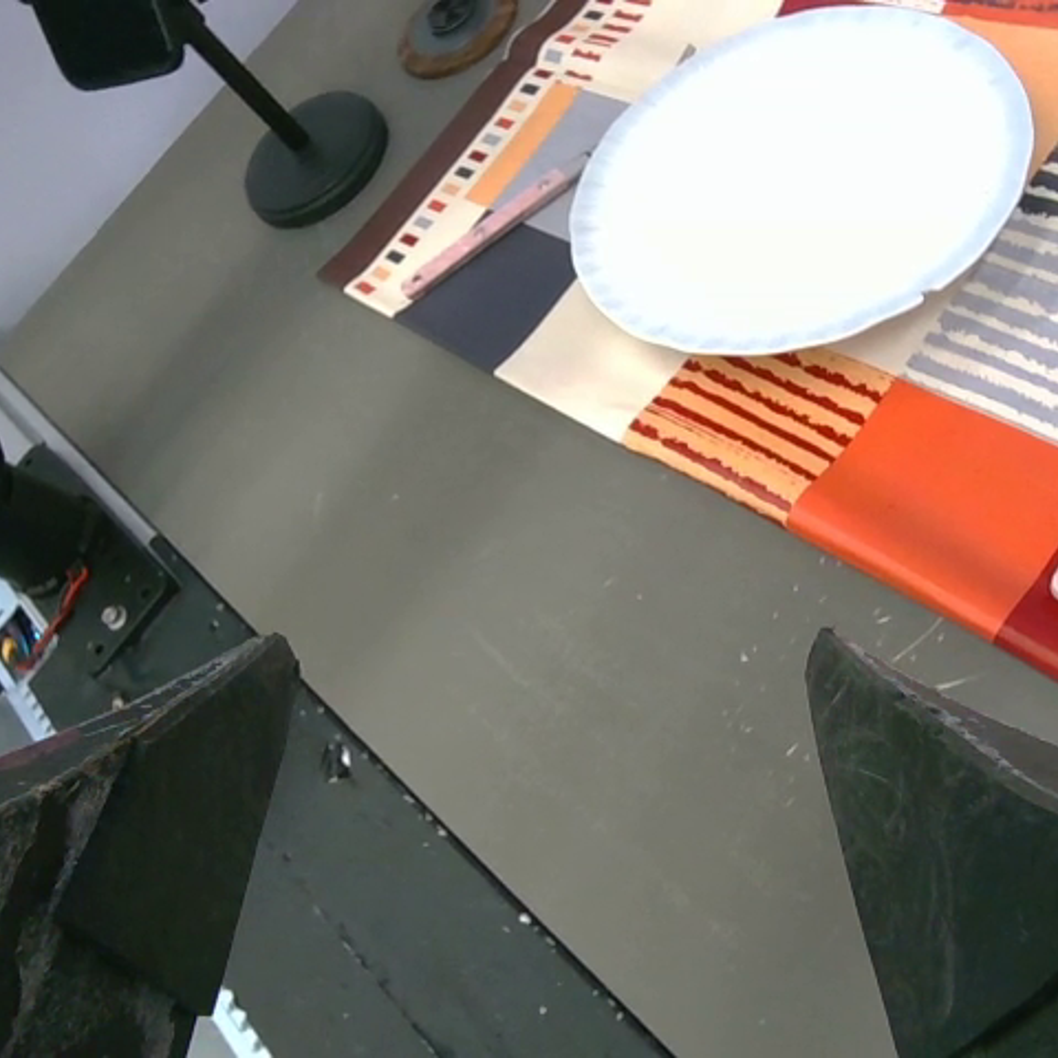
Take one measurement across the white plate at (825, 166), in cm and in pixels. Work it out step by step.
Physical span ≈ 20.7 cm
Opposite edges: (582, 279), (1019, 84)
Apparent span = sqrt((1019 - 582)^2 + (279 - 84)^2) = 479 px
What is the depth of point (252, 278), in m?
0.588
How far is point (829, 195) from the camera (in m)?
0.412
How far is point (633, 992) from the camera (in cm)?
32.0
